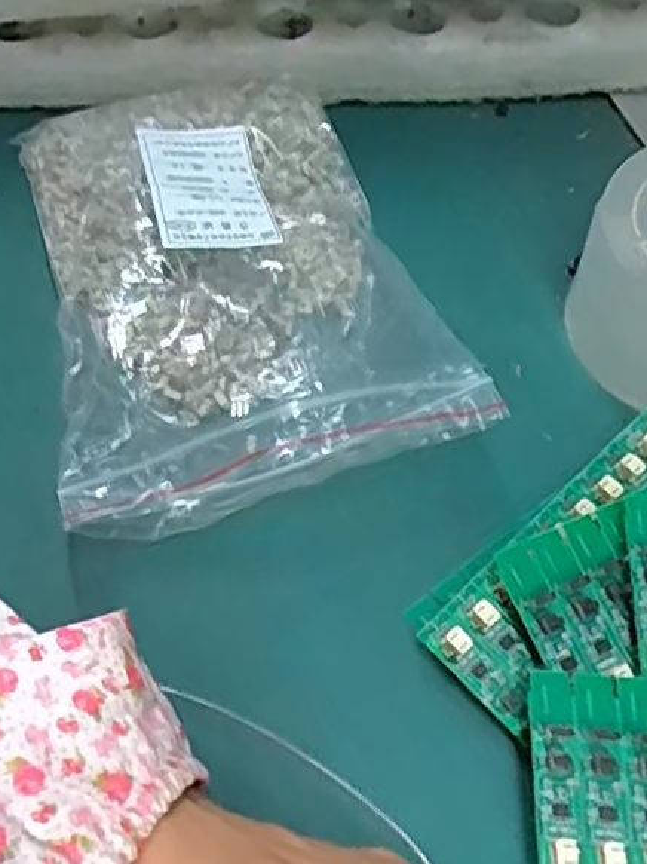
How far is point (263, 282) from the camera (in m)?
0.35
